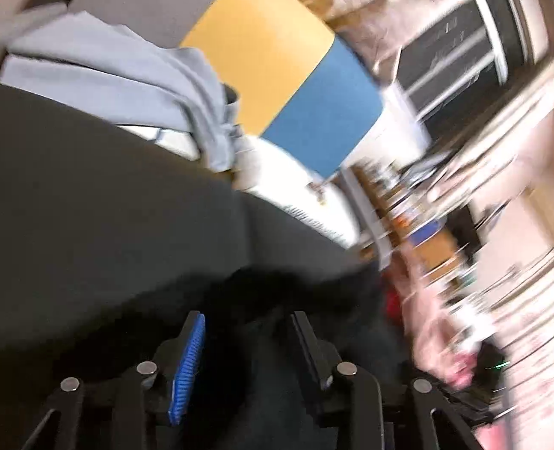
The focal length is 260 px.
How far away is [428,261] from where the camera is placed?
2.03 m

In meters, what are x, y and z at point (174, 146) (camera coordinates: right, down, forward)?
(-0.201, -0.161, 0.484)

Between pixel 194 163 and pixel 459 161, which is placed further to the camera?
pixel 459 161

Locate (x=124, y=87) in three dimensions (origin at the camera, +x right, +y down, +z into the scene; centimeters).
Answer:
(-26.5, -26.0, 37.3)

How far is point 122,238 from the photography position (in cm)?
17.1

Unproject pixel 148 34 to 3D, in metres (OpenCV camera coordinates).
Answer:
(-0.319, -0.526, 0.510)

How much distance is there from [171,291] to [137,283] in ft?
0.09

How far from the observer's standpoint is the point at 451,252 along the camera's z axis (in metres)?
1.93

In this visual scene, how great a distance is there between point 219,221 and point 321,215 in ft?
1.72

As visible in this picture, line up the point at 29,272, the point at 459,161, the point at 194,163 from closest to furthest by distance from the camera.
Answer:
the point at 29,272 < the point at 194,163 < the point at 459,161

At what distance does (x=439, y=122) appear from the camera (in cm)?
143.9

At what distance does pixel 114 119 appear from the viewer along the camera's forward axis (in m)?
0.37

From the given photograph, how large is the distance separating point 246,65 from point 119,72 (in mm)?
402

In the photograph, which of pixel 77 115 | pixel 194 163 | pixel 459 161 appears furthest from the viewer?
pixel 459 161

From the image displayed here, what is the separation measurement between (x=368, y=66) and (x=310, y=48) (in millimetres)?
262

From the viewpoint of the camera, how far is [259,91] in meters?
0.73

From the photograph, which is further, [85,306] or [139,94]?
[139,94]

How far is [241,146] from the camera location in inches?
28.04

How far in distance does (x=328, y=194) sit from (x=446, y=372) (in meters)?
0.64

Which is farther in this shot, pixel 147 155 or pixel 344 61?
pixel 344 61

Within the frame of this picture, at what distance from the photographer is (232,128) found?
0.71 m

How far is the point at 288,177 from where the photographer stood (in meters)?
0.70

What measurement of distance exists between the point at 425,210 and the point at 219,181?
1.50m
